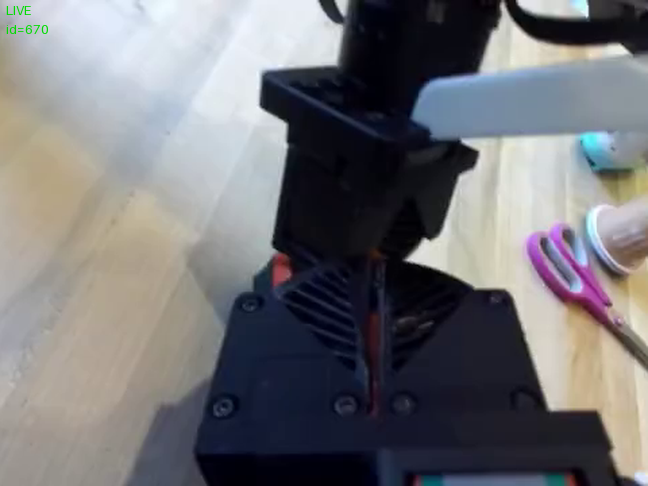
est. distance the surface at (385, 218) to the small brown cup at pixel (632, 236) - 40.7 centimeters
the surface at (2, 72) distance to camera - 31.5 centimeters
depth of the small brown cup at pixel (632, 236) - 47.2 centimeters
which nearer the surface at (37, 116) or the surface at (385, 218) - the surface at (385, 218)
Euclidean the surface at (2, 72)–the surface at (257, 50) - 17.5 centimeters
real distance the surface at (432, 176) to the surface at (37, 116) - 25.5 centimeters
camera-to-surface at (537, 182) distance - 49.8 centimeters
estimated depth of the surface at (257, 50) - 40.7 centimeters
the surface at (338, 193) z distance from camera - 18.1 centimeters
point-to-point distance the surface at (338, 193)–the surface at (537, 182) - 38.8 centimeters
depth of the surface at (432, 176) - 17.9 centimeters
